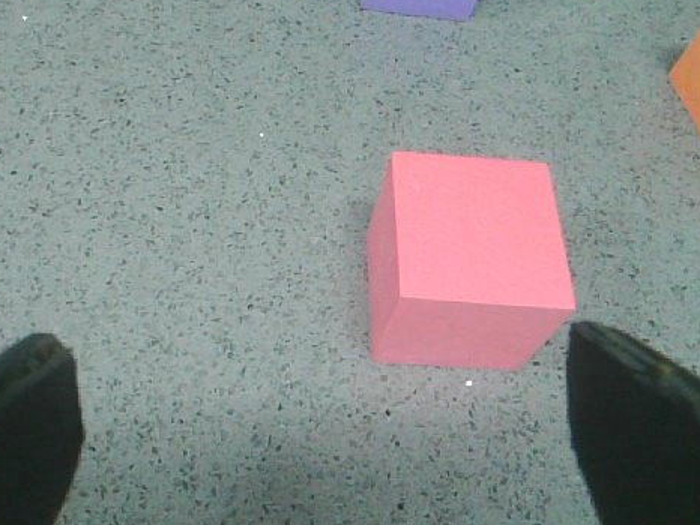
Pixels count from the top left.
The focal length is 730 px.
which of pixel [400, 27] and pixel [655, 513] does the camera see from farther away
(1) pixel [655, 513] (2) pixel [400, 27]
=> 2
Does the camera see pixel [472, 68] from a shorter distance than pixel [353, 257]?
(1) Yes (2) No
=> 2
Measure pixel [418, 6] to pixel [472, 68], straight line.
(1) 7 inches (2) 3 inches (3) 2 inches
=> 3
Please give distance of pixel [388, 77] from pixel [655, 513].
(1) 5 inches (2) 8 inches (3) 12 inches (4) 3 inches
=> 3
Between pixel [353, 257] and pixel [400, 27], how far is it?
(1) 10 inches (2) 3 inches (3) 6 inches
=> 3
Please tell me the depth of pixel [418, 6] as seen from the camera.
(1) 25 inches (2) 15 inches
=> 2
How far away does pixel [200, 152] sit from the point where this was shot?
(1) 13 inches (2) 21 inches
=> 1
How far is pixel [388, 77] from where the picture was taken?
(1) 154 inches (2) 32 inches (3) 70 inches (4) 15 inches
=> 4
